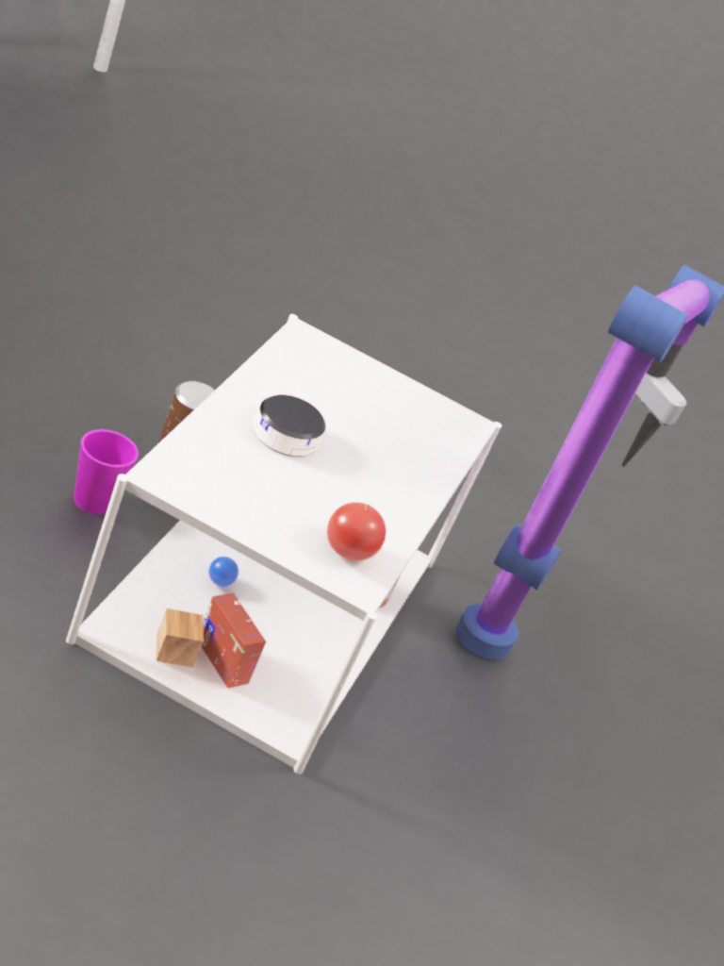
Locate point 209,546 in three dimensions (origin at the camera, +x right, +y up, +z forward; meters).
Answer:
(-0.204, -0.085, 2.017)

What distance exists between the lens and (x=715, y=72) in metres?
4.543

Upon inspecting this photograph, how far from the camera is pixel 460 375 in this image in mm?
2621

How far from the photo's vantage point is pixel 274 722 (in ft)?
5.931

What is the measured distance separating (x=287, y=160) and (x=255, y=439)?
4.528 feet

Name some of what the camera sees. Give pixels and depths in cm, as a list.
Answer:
- can (289,425): 179.2 cm
- cube (179,638): 179.8 cm

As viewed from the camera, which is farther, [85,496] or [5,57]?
[5,57]

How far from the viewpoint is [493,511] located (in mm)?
2334

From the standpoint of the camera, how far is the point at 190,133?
118.03 inches

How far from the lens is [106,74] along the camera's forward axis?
3.078 metres

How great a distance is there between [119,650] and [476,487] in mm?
757

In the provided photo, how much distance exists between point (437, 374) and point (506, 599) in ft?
2.245

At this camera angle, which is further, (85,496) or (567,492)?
(85,496)

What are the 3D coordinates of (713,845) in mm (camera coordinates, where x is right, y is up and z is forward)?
(449, -463, 1922)

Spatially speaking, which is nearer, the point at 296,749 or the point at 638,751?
the point at 296,749

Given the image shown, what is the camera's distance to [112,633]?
6.004ft

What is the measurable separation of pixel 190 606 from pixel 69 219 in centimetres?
94.5

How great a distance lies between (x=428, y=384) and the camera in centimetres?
256.3
